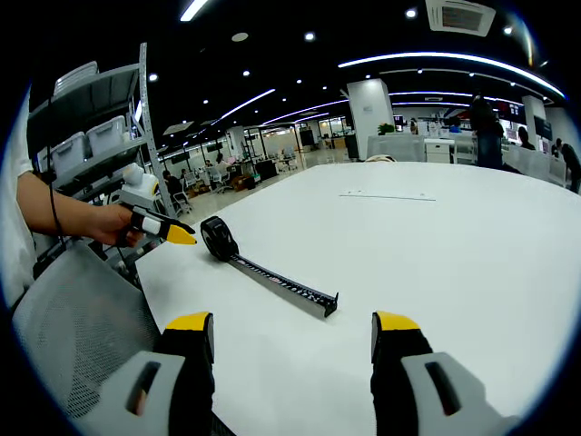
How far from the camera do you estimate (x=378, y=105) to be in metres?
4.20

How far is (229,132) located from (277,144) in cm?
166.6

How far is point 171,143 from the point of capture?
4.98 metres

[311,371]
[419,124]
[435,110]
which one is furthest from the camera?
[435,110]

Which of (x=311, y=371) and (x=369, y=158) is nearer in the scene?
(x=311, y=371)

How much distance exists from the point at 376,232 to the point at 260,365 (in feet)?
0.98

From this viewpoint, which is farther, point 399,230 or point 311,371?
point 399,230

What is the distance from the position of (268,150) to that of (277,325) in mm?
6054

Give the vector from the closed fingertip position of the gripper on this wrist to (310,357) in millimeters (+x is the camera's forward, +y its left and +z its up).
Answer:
(35, -13, -72)

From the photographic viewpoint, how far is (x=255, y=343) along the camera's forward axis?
187 millimetres

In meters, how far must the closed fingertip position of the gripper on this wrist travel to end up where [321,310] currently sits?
0.11

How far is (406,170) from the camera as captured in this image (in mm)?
725

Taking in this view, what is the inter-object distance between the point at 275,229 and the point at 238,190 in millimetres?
4804

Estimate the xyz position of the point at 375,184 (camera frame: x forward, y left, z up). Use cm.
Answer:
(61.7, -28.5, 14.0)

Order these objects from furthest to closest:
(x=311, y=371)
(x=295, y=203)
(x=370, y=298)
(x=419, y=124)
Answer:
(x=419, y=124) → (x=295, y=203) → (x=370, y=298) → (x=311, y=371)

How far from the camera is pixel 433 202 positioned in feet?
1.31

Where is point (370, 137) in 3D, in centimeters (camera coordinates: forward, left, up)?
(121.2, -56.0, 63.4)

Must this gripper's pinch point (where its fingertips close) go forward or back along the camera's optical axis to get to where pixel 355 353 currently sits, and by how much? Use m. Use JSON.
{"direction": "forward", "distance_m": 0.026}

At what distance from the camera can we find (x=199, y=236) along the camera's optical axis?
53.8 cm

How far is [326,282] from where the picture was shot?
25.9 cm

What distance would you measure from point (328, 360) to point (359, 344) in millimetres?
36

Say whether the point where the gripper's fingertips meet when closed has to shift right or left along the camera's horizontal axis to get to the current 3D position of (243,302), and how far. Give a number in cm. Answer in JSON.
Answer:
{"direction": "left", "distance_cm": 7.6}

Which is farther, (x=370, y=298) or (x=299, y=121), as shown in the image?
(x=299, y=121)

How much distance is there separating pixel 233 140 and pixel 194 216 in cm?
319.0

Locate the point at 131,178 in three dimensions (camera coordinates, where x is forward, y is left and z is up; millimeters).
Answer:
(244, 290, 83)

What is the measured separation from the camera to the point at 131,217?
9.68 inches

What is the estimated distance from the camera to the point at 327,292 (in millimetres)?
242
